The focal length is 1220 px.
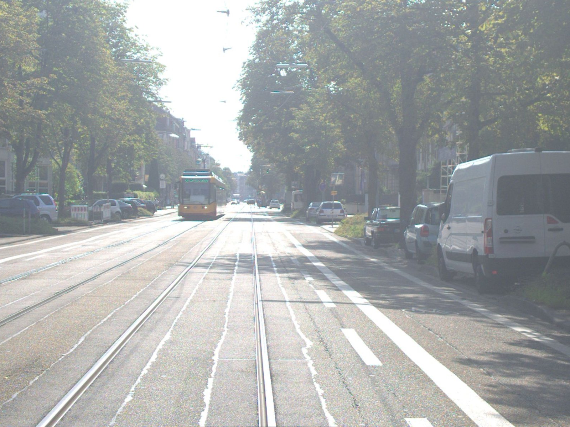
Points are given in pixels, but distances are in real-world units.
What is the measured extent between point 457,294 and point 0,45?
2994 centimetres

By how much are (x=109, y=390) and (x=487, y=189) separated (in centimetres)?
1352

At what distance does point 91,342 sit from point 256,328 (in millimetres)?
2256

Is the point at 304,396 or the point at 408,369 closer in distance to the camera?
the point at 304,396

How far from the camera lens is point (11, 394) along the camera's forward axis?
9242 millimetres

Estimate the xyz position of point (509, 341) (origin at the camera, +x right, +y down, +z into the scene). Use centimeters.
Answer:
(251, 142, 1369)

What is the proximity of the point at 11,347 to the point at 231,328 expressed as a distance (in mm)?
2938

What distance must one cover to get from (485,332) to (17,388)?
22.3 feet

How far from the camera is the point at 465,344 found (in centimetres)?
1319

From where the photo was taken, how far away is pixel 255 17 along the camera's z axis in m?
40.2

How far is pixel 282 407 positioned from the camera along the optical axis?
29.1 feet

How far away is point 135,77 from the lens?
73932mm

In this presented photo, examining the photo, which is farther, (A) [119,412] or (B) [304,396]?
(B) [304,396]

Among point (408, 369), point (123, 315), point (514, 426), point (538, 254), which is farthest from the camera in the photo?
point (538, 254)

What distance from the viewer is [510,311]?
18051 mm

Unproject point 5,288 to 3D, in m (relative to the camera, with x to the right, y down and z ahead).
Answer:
(-4.15, 1.11, 18.06)

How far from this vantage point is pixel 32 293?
62.1 ft

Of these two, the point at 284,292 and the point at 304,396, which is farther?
the point at 284,292

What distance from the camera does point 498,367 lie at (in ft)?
37.3

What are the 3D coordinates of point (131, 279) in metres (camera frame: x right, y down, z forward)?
(-2.80, 1.20, 22.23)

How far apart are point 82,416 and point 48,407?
0.41m

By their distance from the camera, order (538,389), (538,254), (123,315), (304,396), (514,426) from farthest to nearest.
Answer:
1. (538,254)
2. (123,315)
3. (538,389)
4. (304,396)
5. (514,426)

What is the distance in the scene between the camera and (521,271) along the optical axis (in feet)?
68.6
